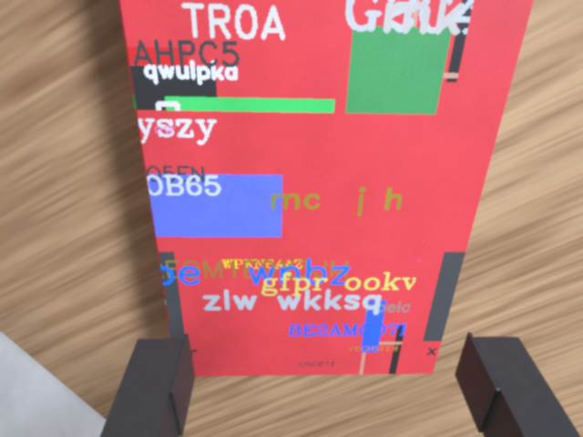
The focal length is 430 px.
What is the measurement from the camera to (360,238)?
6.95 inches

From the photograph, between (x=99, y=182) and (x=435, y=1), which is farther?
(x=99, y=182)

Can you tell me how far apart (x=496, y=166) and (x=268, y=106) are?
0.107m

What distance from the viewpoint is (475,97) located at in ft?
0.491

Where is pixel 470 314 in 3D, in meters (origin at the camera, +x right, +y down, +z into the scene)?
(0.097, 0.052, 0.230)

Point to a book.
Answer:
(316, 171)

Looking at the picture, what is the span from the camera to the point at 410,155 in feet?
0.523

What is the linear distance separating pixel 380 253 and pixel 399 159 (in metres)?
0.042

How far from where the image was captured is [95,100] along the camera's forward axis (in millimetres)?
167

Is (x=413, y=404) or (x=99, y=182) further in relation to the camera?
(x=413, y=404)

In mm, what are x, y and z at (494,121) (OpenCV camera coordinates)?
(73, -35, 154)

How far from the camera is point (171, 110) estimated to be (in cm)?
14.8

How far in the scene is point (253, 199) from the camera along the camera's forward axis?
16.6 centimetres

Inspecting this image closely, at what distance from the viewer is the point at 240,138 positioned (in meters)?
0.154

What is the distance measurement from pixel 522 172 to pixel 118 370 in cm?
23.3

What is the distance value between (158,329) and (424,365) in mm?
140

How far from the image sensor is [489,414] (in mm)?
87

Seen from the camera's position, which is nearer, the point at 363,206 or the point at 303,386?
the point at 363,206
